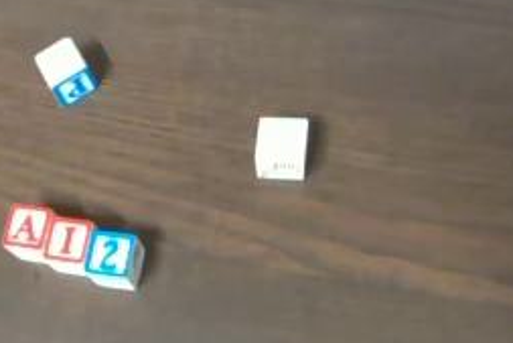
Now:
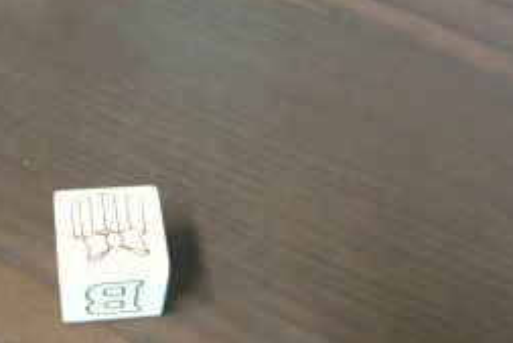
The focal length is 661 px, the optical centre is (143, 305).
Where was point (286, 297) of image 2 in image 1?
out of view
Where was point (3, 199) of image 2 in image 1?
out of view
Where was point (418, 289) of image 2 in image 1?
out of view
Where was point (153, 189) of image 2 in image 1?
out of view
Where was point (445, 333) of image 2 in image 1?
out of view
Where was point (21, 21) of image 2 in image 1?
out of view
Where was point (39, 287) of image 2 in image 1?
out of view
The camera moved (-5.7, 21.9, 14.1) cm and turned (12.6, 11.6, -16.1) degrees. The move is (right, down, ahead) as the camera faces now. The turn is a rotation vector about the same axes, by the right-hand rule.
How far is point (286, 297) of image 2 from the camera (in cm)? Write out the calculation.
In image 1: out of view, so can't triangulate
Depth by eye ≈ 21.2 cm
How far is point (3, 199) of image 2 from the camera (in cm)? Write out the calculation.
In image 1: out of view, so can't triangulate
Depth by eye ≈ 22.2 cm
